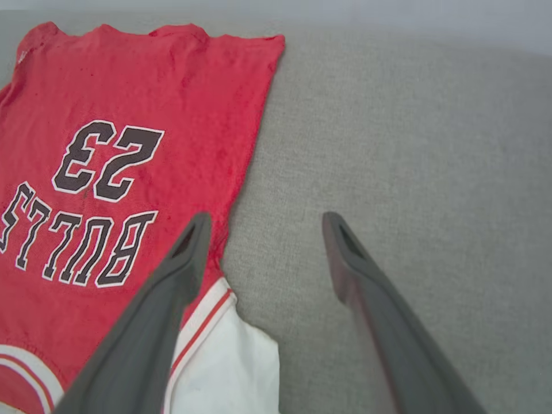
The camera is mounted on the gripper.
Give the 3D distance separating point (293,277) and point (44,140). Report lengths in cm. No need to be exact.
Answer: They're about 29 cm apart.
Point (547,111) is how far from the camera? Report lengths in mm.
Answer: Roughly 269 mm.
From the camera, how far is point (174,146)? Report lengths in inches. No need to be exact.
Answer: That's 10 in.
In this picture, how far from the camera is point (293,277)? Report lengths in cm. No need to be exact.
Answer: I'd say 22 cm.
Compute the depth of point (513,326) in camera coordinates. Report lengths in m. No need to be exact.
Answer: Roughly 0.20 m from the viewpoint.
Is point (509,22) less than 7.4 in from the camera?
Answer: no
